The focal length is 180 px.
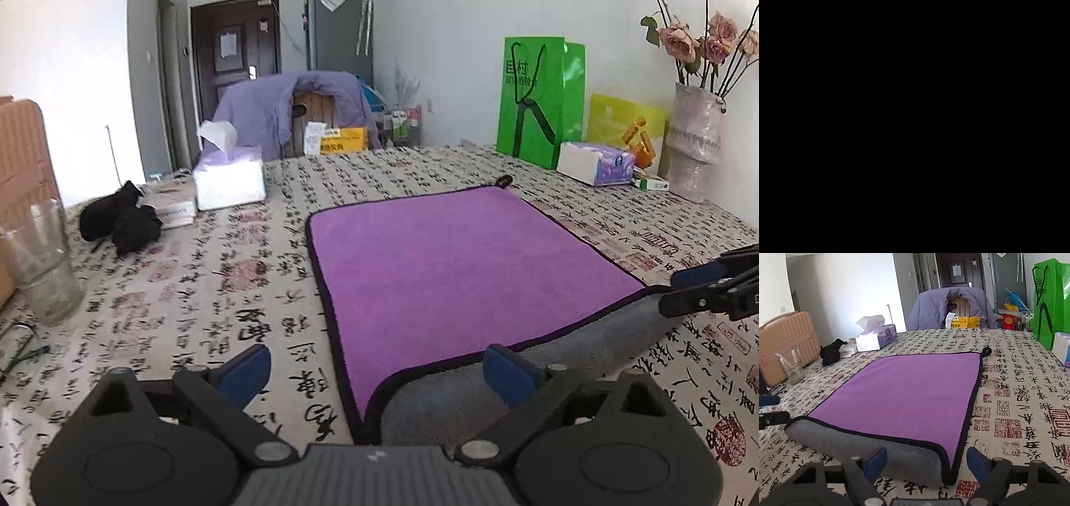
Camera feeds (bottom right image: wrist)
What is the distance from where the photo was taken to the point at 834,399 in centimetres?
33.3

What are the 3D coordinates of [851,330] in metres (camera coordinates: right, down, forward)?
(-1.262, -1.017, 3.384)

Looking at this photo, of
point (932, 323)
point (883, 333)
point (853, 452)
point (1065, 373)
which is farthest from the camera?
point (932, 323)

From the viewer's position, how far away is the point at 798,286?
129.76 inches

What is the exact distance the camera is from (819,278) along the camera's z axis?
3025 millimetres

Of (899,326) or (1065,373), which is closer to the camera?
(1065,373)

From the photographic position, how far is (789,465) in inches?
7.70

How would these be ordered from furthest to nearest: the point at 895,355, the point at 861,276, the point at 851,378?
the point at 861,276 → the point at 895,355 → the point at 851,378

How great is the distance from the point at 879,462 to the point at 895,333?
0.620 meters

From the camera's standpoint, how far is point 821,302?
3.321 meters

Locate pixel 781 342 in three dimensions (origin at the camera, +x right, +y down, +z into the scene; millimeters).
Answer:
(-514, -166, 544)

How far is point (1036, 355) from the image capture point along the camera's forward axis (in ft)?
1.221

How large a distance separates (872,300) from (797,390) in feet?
9.354

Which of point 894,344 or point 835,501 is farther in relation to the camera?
point 894,344

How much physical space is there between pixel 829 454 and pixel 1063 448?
0.290m

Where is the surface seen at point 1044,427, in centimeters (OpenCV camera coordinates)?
(16.3, 5.4, 17.6)

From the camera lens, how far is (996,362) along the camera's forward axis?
36.2 cm

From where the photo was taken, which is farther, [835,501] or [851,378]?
[851,378]

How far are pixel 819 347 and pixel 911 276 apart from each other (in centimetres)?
291.9

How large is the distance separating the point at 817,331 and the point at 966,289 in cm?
386.2

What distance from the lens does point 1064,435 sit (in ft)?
0.504

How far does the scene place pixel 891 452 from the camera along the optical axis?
0.573ft

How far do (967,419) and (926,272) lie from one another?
4.393 m
